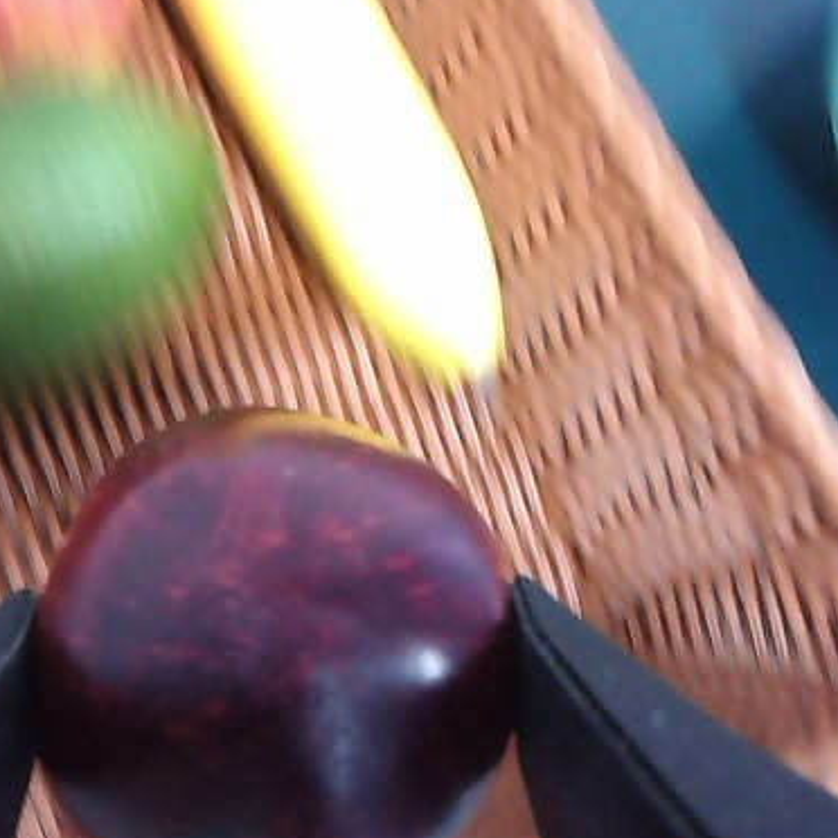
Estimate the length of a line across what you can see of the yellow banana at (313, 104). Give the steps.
Real size ~ 4.2 cm
Opposite edges: (247, 139), (406, 55)
Apparent size = sqrt((406 - 247)**2 + (139 - 55)**2) = 180 px
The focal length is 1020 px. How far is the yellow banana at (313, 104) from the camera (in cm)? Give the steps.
Distance from the camera = focal length * real size / apparent size = 1020 * 4.2 / 180 = 23.8 cm
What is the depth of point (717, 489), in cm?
21.3
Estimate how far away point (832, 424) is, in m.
0.278
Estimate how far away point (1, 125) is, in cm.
19.5
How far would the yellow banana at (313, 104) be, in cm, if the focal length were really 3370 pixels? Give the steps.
Distance from the camera = focal length * real size / apparent size = 3370 * 4.2 / 180 = 78.6 cm
